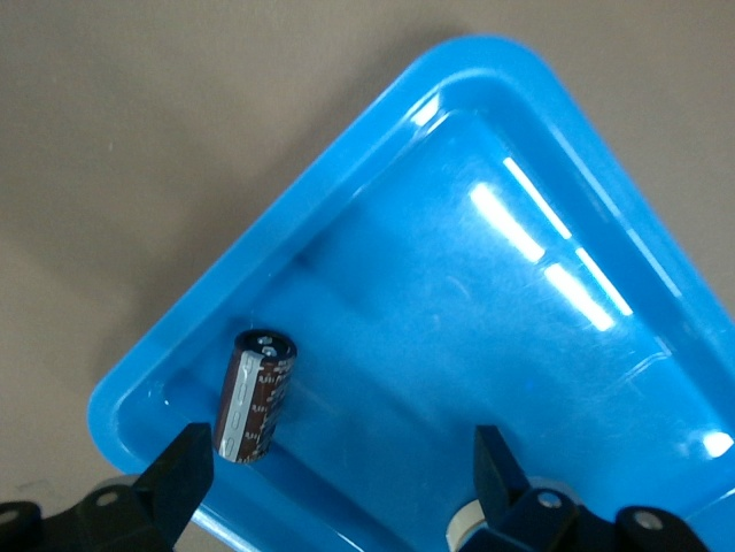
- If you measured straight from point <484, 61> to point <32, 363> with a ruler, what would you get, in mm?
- ~261 mm
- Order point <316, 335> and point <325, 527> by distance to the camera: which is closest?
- point <316, 335>
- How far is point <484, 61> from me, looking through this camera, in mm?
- ~157 mm
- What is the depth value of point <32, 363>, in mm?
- ~233 mm
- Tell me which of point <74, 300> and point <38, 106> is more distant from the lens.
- point <74, 300>
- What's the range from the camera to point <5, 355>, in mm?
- ~231 mm
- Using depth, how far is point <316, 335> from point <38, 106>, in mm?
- ~158 mm
